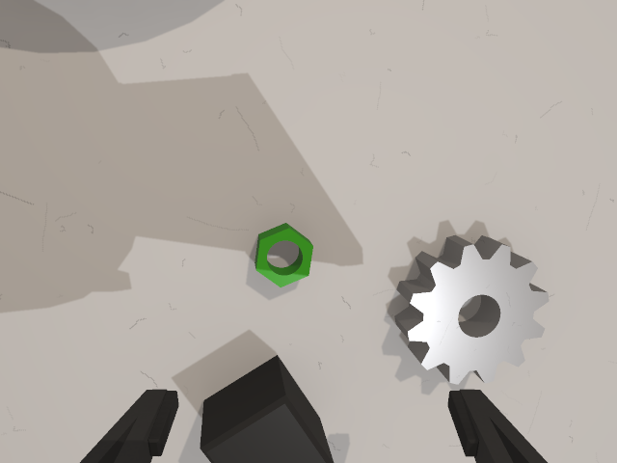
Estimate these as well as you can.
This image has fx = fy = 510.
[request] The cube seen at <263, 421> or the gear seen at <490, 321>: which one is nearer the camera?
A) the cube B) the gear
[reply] A
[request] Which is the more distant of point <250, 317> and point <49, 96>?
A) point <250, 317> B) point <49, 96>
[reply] A
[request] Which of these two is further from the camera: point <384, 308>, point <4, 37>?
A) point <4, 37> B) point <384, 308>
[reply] B
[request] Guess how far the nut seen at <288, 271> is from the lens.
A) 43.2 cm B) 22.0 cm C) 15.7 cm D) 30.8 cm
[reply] C
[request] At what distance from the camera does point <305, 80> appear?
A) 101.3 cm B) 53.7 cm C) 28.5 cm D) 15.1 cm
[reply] D
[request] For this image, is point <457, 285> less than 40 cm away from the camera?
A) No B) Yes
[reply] B
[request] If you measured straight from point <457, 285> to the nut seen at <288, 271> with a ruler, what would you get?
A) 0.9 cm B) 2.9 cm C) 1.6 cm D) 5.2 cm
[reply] D
